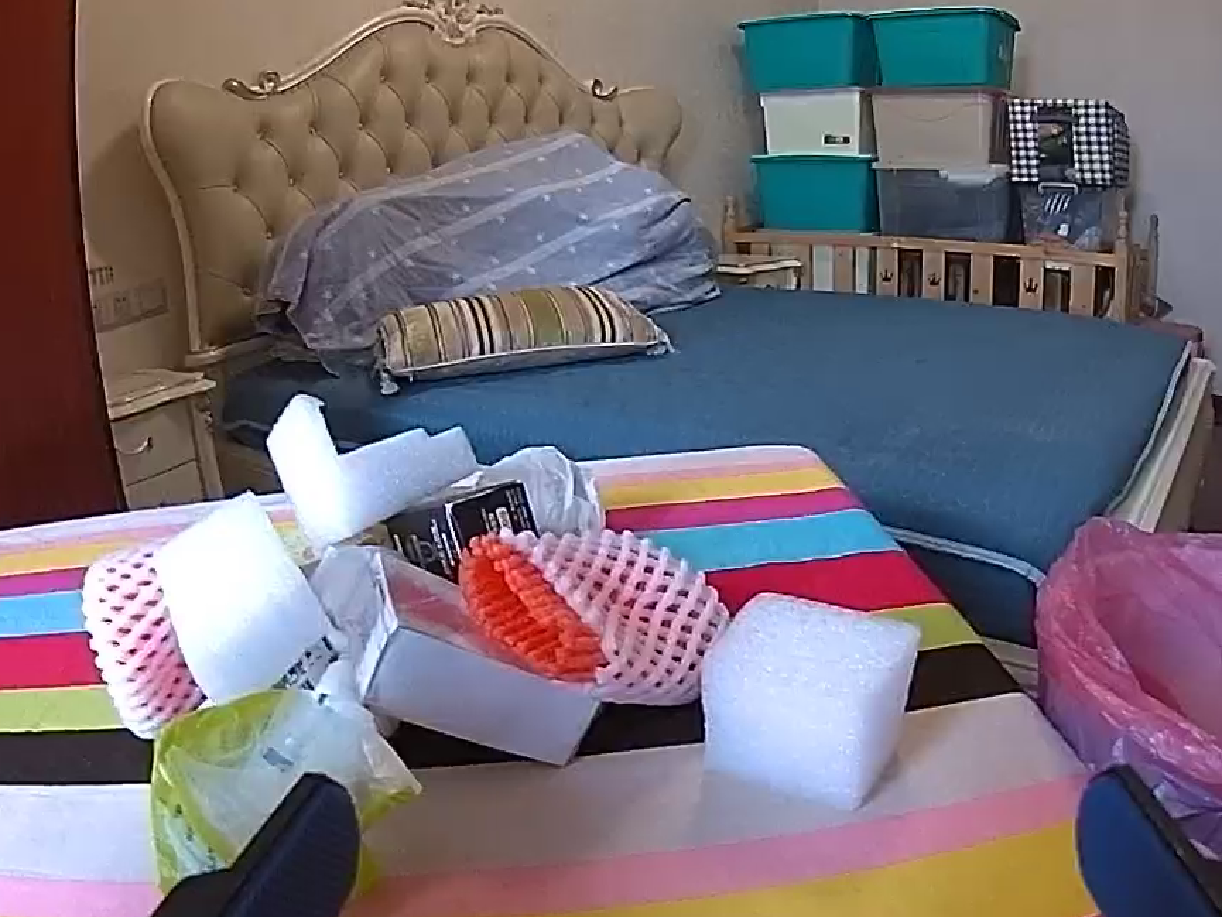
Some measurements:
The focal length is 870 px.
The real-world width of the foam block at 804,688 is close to 7.5 centimeters.
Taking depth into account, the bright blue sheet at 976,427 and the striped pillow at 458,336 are 93.5 centimeters apart.
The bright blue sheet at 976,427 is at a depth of 118.6 centimeters.
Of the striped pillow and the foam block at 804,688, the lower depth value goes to the foam block.
